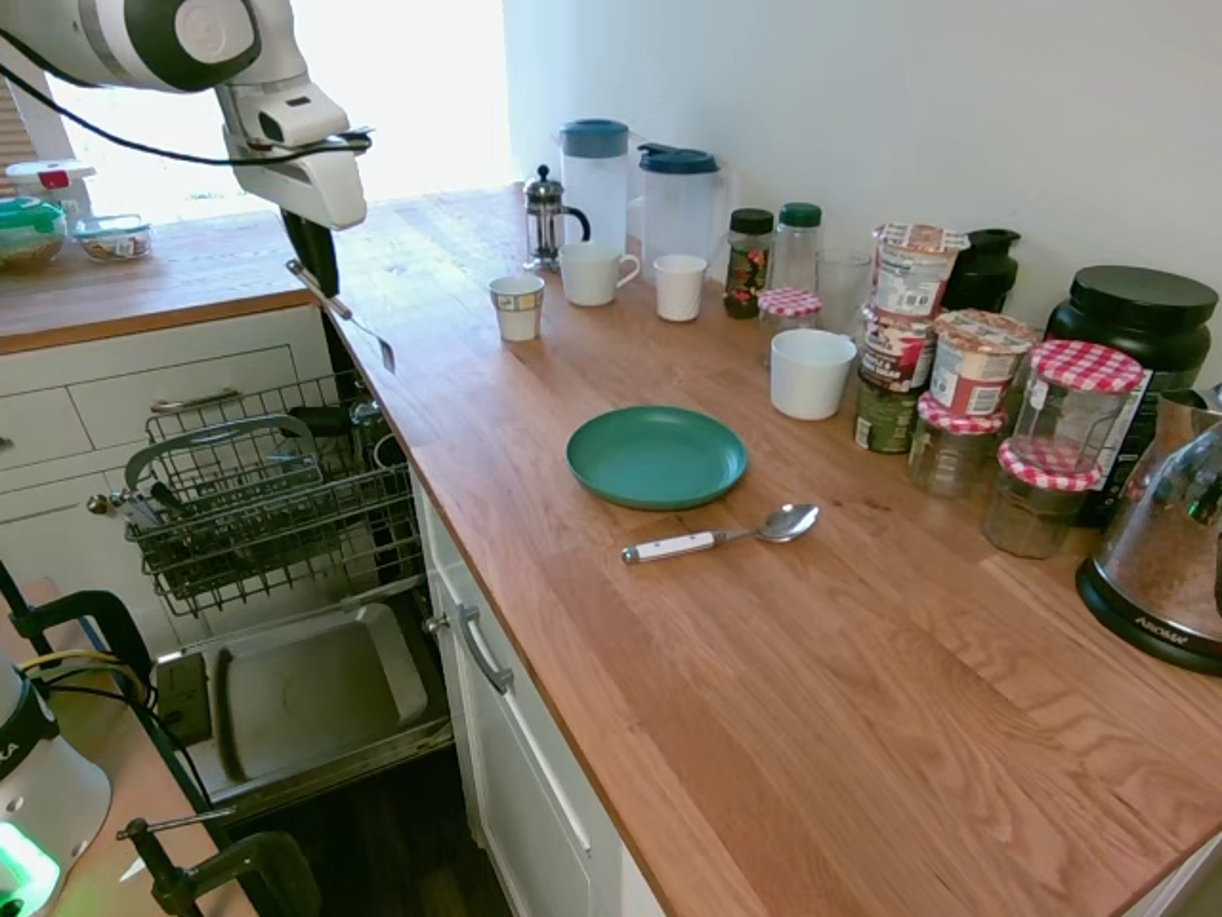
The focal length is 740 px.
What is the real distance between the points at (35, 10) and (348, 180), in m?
0.249
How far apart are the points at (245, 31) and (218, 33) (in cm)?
2.6
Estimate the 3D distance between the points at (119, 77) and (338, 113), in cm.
16.6
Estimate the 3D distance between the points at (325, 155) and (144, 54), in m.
0.149
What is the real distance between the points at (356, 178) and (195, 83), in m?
0.143
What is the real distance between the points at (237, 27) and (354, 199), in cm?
15.6
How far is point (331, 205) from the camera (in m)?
0.684
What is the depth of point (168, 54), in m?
0.563
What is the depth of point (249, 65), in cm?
64.1
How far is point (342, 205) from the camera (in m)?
0.691
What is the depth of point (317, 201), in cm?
69.3
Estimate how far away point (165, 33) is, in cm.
55.4
